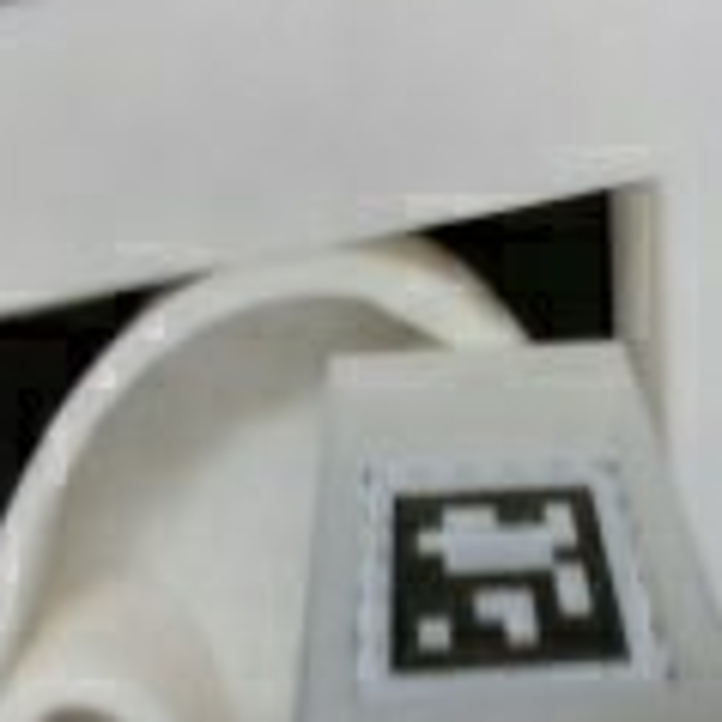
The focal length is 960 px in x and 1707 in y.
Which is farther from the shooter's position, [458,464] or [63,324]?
[63,324]

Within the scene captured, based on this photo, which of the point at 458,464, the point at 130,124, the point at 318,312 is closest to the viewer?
the point at 458,464

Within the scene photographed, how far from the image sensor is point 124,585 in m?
0.15

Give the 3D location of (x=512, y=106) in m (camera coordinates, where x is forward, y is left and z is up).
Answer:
(0.121, -0.019, 0.018)

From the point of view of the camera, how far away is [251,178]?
0.401 ft

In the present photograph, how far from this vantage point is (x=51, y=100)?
0.12 m

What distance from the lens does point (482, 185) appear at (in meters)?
0.12

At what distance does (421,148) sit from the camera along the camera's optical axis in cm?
12.2

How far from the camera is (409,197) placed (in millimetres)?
123

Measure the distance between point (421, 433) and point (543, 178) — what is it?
32mm

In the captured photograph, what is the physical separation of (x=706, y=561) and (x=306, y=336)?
0.199 feet

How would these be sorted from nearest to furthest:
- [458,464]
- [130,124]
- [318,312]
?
[458,464] → [130,124] → [318,312]

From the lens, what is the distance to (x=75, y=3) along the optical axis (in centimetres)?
12.0

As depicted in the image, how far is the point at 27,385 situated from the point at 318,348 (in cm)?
4.7

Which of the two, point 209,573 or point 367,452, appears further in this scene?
point 209,573

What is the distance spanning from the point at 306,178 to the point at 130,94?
21 mm

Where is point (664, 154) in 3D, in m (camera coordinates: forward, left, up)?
(0.122, -0.039, 0.015)

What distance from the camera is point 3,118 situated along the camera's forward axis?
12.2cm

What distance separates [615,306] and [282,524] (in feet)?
0.18

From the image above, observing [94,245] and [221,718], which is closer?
[94,245]

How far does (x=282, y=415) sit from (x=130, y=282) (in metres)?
0.03

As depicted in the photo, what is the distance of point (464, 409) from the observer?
0.11 metres

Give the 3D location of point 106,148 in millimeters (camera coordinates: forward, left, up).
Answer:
(122, 31, 14)
